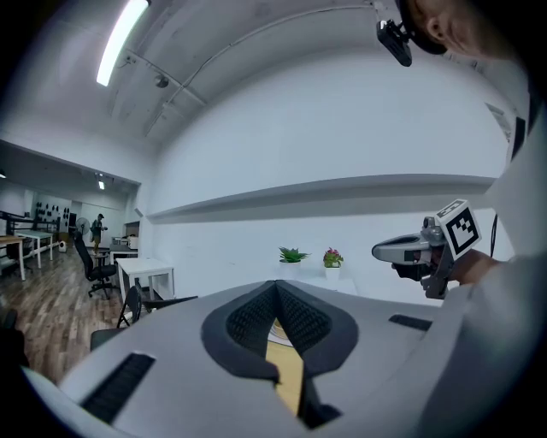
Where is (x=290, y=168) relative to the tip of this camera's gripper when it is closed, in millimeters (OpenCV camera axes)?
(76, -329, 573)

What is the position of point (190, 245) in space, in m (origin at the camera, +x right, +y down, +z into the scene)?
(-0.922, 0.287, 1.245)

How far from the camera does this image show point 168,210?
1309 mm

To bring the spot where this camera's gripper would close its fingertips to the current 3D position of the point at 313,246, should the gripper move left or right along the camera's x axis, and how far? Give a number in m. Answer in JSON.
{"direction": "right", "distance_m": 0.219}

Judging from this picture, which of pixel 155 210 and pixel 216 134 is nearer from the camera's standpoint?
pixel 216 134

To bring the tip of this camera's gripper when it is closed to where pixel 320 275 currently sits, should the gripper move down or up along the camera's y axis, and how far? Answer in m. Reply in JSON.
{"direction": "down", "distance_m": 0.265}

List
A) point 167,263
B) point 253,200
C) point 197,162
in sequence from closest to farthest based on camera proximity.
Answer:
point 253,200 → point 197,162 → point 167,263

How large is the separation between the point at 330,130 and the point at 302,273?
0.852 meters

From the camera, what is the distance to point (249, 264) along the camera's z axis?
0.896 metres

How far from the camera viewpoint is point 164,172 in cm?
157.6

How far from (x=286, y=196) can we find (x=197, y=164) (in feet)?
3.173

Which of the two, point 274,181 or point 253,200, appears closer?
point 274,181

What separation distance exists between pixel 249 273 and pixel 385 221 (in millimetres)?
926

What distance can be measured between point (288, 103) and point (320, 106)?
0.841 ft

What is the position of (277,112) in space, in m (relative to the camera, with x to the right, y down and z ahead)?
(0.018, -0.782, 0.791)

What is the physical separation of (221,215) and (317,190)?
0.813 metres

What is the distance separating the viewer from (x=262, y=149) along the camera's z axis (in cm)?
78.8

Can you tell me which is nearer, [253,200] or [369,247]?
[369,247]

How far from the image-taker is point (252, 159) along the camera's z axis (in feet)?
2.664

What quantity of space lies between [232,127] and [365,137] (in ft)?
3.376

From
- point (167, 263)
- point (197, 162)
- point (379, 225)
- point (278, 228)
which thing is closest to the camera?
point (379, 225)

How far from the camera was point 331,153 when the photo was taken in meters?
0.598

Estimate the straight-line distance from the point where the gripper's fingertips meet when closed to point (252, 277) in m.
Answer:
0.864

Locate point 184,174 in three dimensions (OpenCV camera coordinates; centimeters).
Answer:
(-100.7, -48.7, 122.1)

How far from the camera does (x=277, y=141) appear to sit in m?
0.750

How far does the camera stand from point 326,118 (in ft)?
2.063

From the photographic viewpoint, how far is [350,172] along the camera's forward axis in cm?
54.6
